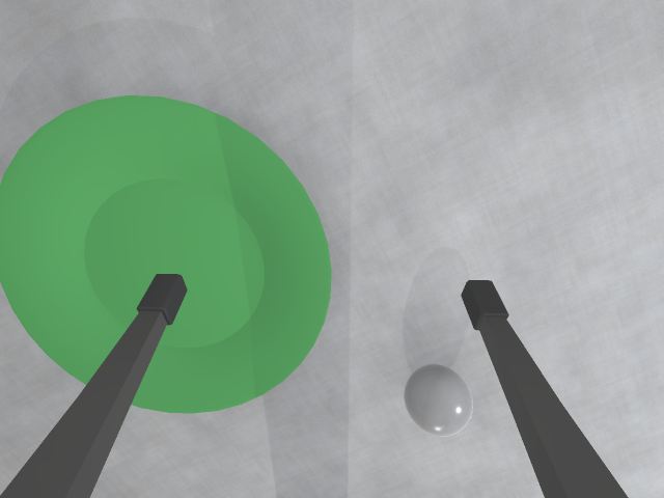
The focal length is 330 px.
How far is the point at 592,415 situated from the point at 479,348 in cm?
10.8

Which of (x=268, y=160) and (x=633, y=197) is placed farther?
(x=633, y=197)

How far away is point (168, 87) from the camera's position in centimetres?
18.0

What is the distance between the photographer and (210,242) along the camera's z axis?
201 millimetres

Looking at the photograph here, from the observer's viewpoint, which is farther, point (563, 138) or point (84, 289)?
point (84, 289)

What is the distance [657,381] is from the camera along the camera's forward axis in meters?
0.233

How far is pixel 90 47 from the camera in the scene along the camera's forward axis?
0.175 meters

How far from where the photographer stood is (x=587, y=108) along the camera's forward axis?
18.3 centimetres

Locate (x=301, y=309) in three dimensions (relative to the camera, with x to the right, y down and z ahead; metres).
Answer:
(-0.019, 0.038, 0.203)

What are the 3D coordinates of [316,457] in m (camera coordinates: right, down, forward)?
(-0.012, 0.162, 0.254)

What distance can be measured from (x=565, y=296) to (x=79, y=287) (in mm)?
315

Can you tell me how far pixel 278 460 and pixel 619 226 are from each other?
0.946ft

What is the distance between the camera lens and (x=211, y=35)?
173 millimetres

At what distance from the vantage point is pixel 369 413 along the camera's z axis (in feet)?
0.794

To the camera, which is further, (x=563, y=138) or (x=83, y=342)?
(x=83, y=342)

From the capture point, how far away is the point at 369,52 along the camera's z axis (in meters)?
0.175

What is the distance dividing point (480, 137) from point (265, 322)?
17.2 cm
